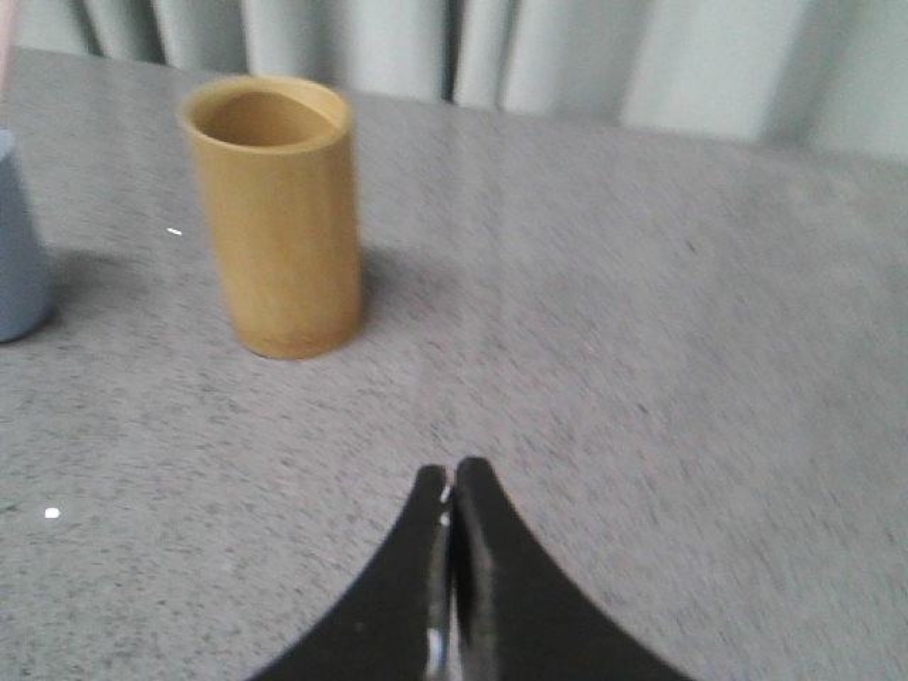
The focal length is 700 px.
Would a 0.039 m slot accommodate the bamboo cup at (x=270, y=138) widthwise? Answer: No
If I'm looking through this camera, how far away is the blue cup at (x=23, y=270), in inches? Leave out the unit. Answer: 14.6
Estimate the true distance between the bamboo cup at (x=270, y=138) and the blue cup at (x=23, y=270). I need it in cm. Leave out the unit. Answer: 14.7
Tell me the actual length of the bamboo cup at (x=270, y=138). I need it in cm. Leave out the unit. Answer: 14.8
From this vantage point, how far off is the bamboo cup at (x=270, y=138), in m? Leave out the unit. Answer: 0.380
